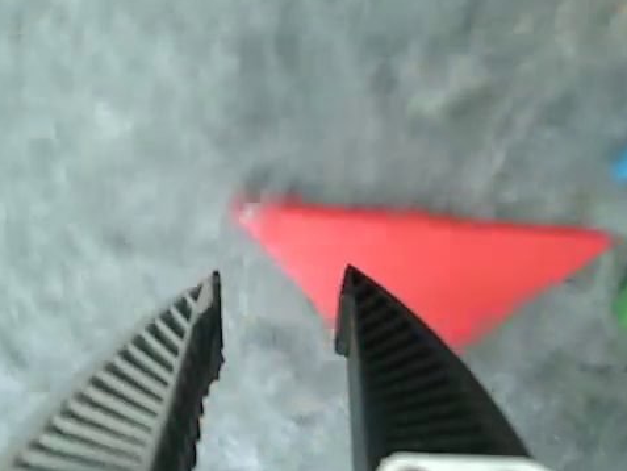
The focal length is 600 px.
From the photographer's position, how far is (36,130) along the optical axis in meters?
0.129

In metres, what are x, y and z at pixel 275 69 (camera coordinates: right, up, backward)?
(-0.008, 0.035, -0.125)

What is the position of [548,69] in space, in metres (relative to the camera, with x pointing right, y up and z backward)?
(0.049, 0.035, -0.128)

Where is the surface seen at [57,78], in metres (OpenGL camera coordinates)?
(-0.055, 0.034, -0.124)

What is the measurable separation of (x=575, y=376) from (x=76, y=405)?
5.06 inches

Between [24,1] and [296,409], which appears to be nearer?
[24,1]

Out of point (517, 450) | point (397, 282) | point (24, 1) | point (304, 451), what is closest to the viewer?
point (517, 450)

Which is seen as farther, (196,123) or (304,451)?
(304,451)

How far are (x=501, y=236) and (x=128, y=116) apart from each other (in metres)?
0.089

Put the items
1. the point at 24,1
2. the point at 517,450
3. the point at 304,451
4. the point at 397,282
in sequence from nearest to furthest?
1. the point at 517,450
2. the point at 24,1
3. the point at 397,282
4. the point at 304,451

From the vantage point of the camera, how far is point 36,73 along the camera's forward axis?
0.123m

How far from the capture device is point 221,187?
13.6cm

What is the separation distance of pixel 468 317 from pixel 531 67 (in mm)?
60

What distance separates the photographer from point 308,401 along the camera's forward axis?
0.163 meters

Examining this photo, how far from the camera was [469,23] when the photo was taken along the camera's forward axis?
0.123 metres

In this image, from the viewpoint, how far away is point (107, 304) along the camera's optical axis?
14.8 centimetres

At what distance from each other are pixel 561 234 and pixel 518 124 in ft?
0.094

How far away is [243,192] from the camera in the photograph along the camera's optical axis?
0.449 feet

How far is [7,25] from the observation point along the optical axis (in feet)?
0.390

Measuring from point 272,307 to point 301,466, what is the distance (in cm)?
5.3

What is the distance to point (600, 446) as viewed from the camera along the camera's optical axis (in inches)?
6.88

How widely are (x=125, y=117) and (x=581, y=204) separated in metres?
0.105

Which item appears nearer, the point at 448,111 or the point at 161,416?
the point at 161,416
